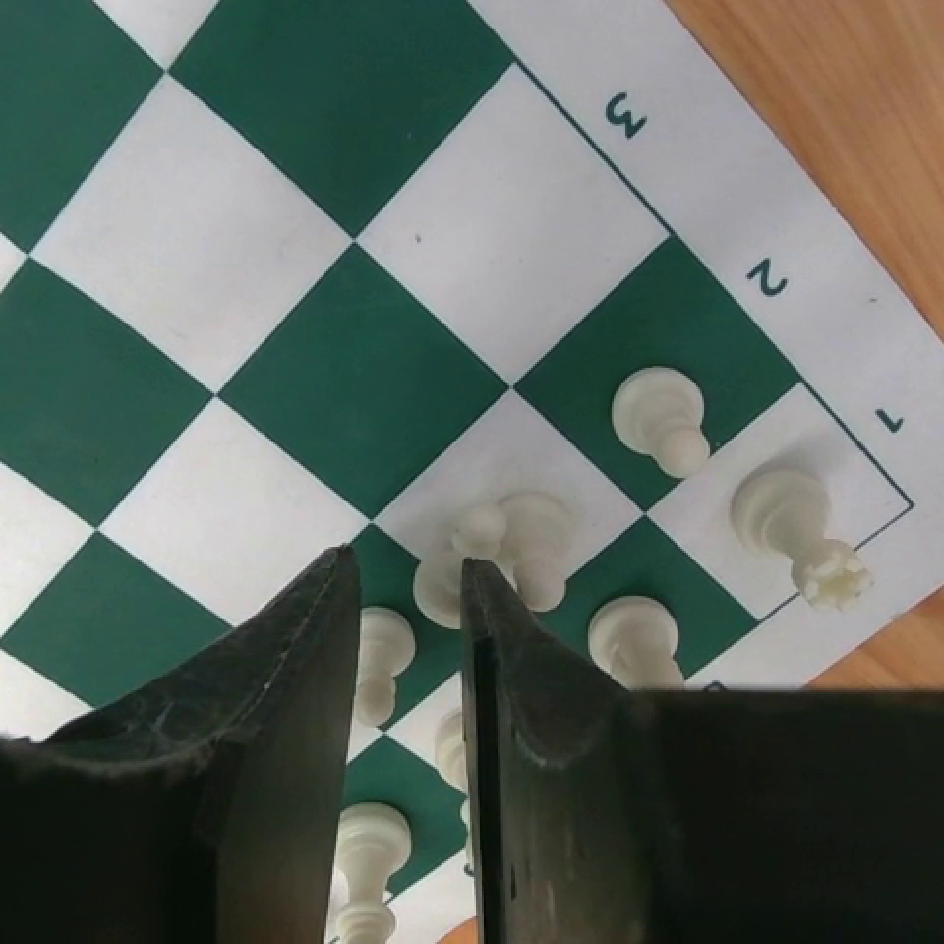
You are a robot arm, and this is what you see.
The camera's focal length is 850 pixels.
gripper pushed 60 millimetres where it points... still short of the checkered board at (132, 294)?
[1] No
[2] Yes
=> 1
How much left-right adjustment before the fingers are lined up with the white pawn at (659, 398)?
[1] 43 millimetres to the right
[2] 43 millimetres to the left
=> 1
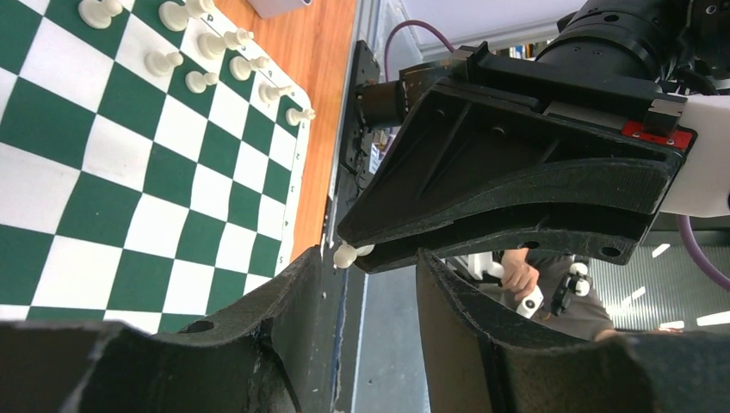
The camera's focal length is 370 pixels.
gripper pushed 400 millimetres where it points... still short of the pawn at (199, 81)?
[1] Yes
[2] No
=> 2
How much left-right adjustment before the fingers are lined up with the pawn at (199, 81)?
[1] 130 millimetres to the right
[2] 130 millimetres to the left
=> 2
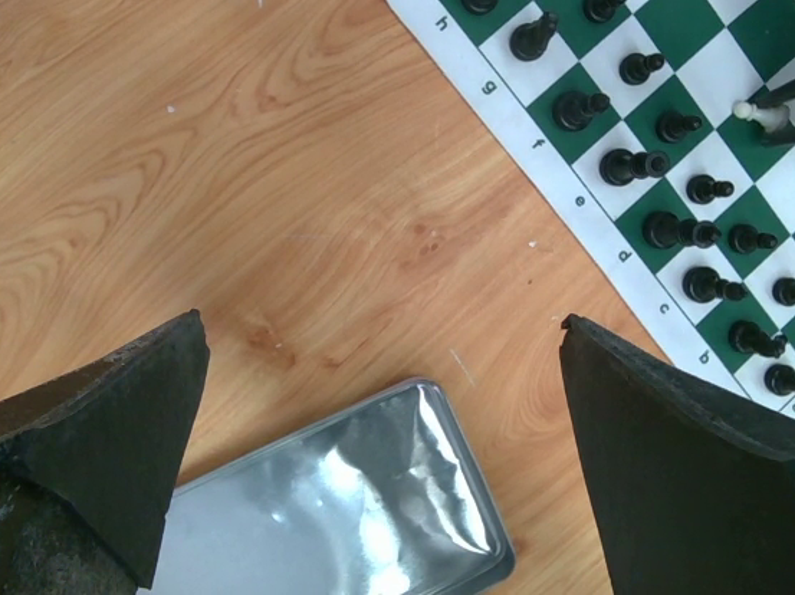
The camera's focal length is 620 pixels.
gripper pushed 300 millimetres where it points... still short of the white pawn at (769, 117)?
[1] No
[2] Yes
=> 1
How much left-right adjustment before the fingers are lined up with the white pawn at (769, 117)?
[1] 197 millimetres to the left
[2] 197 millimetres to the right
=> 2
